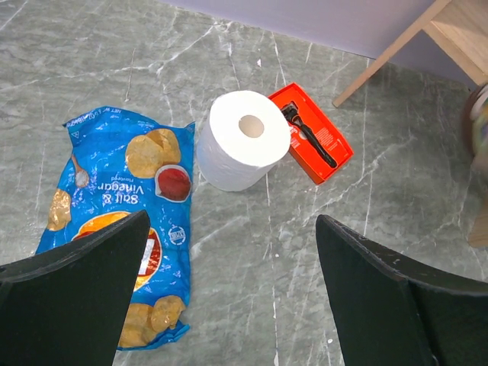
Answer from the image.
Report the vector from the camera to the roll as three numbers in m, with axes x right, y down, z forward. (0.003, -0.060, 0.374)
